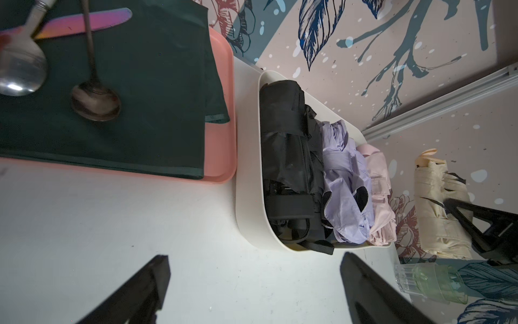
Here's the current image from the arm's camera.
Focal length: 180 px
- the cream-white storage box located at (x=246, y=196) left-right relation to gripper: left
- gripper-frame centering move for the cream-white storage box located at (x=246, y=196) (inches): left 0.4, down 2.1
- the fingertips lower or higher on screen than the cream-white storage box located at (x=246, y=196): lower
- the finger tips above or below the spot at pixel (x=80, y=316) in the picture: above
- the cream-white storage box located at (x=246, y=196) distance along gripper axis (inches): 4.7
